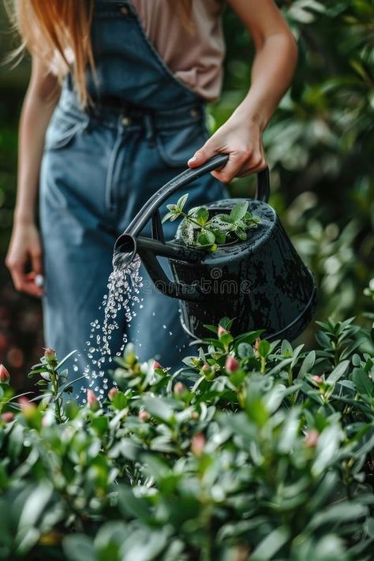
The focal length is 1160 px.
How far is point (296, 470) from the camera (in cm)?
132.4
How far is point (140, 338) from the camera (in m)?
2.084
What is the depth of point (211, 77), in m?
2.154
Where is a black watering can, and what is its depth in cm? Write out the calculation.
Position in the image: (229, 268)
Endpoints: (134, 219), (312, 312)
Apparent size = √((312 - 134)² + (312 - 219)²) = 201 px
Actual size ≈ 30.4 cm
Depth = focal length × actual size / apparent size = 1160 × 30.4 / 201 = 175.4 cm
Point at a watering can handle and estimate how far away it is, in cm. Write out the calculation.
Position in the image: (185, 182)
Endpoints: (126, 228), (268, 168)
Apparent size = √((268 - 126)² + (228 - 168)²) = 154 px
Actual size ≈ 22.2 cm
Depth = focal length × actual size / apparent size = 1160 × 22.2 / 154 = 167.2 cm
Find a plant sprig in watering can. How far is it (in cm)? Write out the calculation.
Position in the image: (211, 225)
Endpoints: (162, 221), (256, 226)
Apparent size = √((256 - 162)² + (226 - 221)²) = 94 px
Actual size ≈ 14.1 cm
Depth = focal length × actual size / apparent size = 1160 × 14.1 / 94 = 174.0 cm
